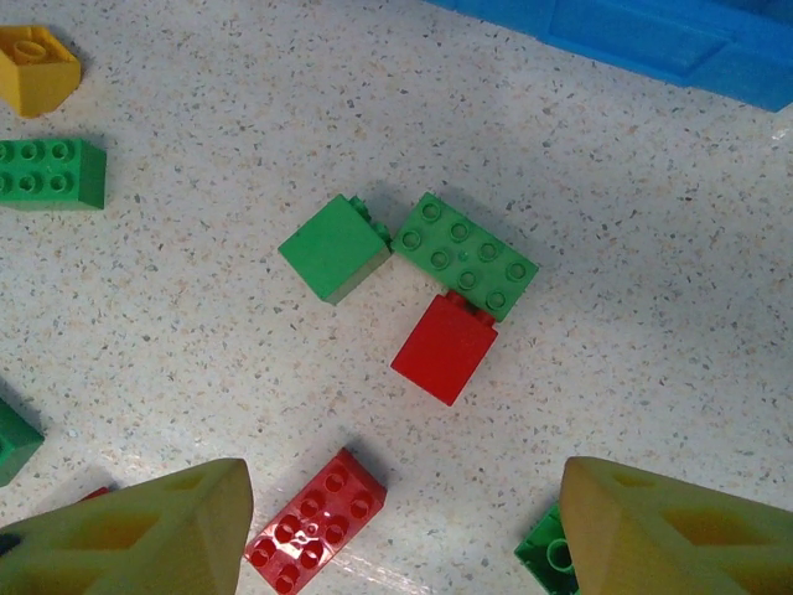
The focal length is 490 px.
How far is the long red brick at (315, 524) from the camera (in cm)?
22.3
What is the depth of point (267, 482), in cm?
24.1
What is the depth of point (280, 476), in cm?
24.1
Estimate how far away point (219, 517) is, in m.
0.078
